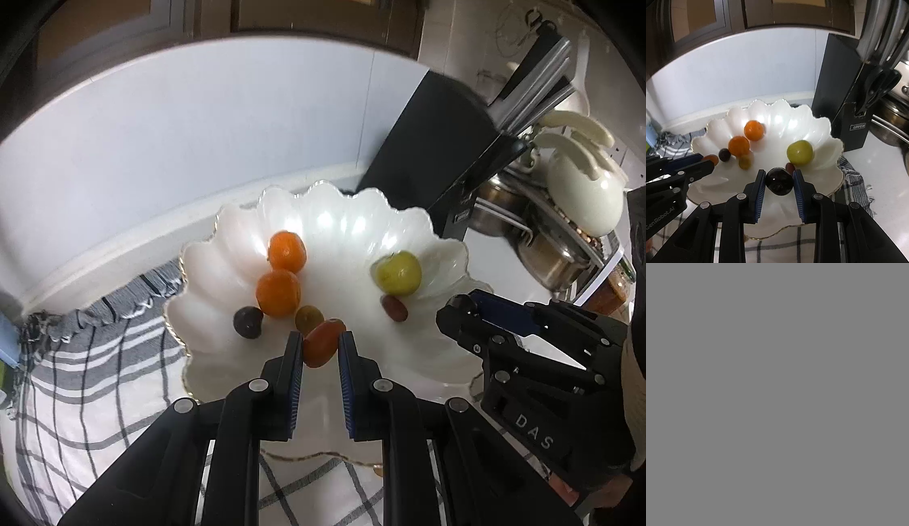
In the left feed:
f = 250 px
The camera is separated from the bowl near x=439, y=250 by 25.0 centimetres.
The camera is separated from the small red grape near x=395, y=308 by 23.9 centimetres.
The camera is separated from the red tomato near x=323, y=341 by 11.6 centimetres.
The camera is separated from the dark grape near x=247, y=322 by 20.6 centimetres.
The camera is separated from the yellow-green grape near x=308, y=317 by 21.2 centimetres.
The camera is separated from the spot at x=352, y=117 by 30.5 centimetres.
